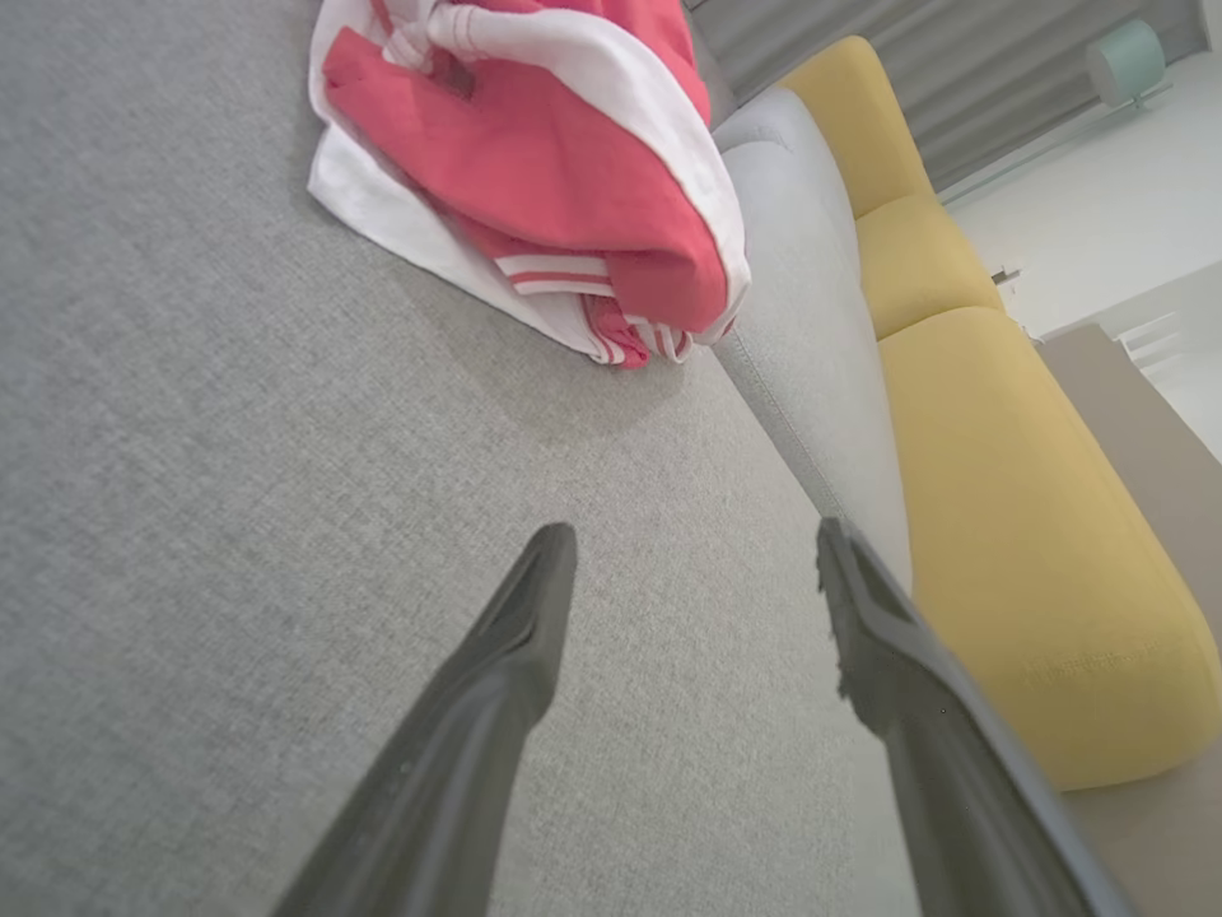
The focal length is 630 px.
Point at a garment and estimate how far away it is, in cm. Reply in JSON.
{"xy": [553, 167], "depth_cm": 20.7}
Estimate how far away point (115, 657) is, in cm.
11.2
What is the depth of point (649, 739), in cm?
21.9
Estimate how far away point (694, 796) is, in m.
0.228
